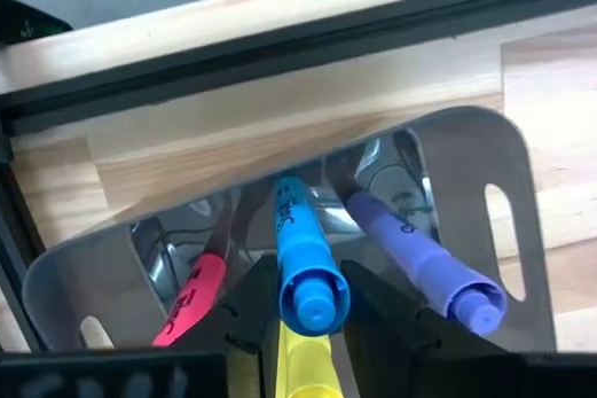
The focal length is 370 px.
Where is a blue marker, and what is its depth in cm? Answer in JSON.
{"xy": [314, 288], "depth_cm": 8.8}
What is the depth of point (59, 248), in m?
0.136
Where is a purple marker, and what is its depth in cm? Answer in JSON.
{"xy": [466, 297], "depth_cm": 10.3}
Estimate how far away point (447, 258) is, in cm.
12.0
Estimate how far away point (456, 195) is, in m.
0.219
